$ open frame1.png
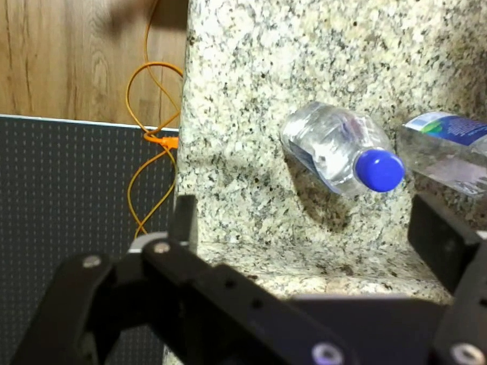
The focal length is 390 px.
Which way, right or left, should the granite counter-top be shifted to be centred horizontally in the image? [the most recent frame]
Left
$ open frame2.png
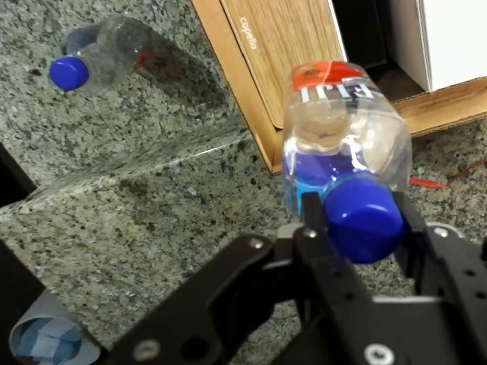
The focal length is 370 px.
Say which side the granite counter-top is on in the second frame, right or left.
Left
